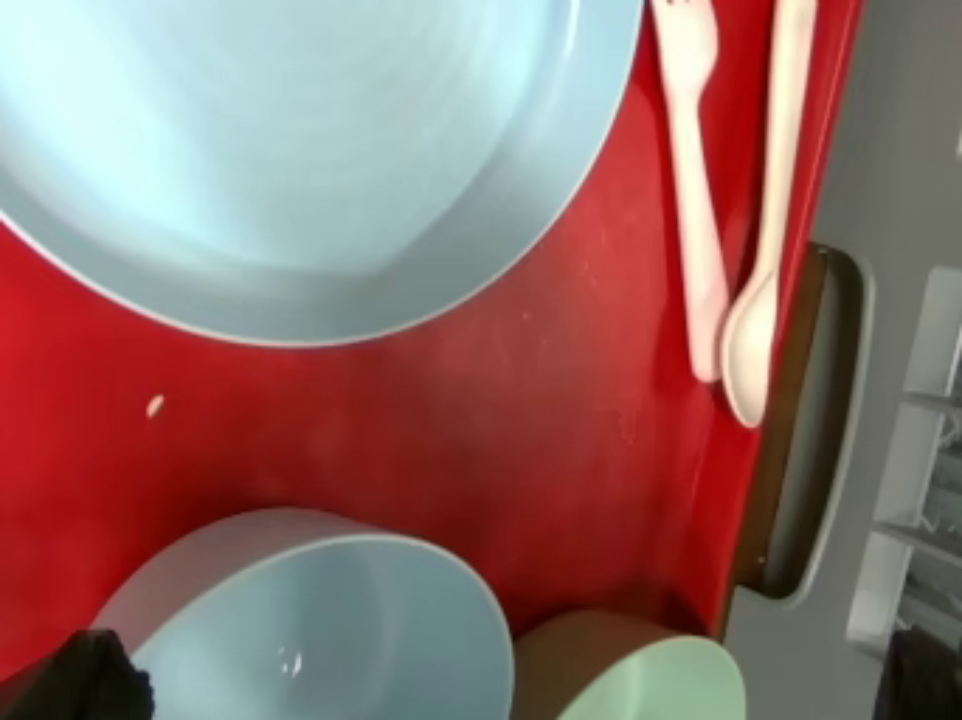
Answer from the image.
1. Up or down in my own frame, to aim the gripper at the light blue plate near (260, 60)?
up
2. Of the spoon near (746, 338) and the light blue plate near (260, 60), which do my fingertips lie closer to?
the light blue plate
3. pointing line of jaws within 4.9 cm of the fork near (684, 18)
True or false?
false
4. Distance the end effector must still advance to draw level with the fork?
22.7 cm
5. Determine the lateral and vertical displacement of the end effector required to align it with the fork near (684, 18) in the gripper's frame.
5.3 cm to the right, then 4.3 cm up
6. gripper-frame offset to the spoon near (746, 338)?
8.4 cm to the right, then 6.7 cm down, then 22.8 cm forward
